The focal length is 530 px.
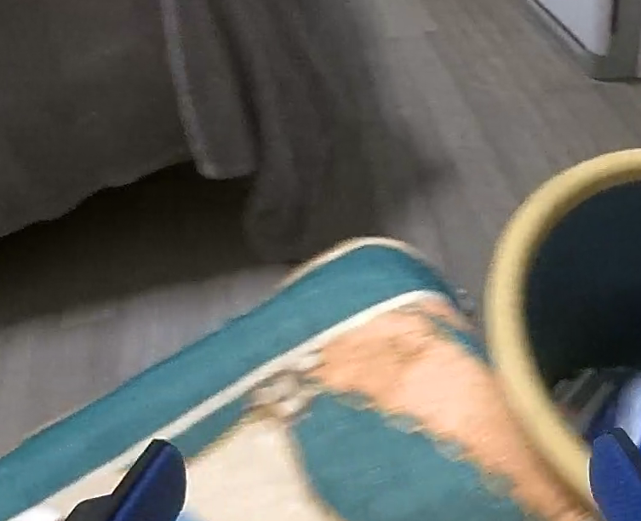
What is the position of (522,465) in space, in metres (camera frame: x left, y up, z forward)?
(-0.092, -0.094, 0.216)

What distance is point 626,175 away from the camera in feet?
0.96

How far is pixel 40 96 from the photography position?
0.53m

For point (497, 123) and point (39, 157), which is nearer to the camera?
point (39, 157)

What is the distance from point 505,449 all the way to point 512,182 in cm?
51.9

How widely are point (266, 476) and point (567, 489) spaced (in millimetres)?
148

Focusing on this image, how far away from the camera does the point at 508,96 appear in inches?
31.69

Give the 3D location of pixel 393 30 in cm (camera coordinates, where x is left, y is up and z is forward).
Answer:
(-14.5, 49.9, 105.0)

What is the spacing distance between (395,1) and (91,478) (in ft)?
3.98

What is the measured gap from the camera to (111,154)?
1.935 ft

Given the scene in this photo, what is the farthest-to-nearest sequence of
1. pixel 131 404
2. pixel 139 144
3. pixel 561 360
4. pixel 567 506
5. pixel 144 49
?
pixel 139 144 → pixel 144 49 → pixel 561 360 → pixel 131 404 → pixel 567 506

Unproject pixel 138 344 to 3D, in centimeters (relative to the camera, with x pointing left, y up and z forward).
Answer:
(23.7, -10.4, 64.3)

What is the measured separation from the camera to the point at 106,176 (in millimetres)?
613

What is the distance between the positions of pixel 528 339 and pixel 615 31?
2.462 feet

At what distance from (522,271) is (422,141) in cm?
54.3

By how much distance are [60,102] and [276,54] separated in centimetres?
26.0

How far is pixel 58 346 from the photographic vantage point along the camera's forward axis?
67.7 cm

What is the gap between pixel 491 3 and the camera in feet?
3.51

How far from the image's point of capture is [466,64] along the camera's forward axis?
2.951 ft

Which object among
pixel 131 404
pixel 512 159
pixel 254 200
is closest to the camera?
pixel 131 404

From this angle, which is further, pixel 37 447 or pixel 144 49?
pixel 144 49

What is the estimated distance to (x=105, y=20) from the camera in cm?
48.2
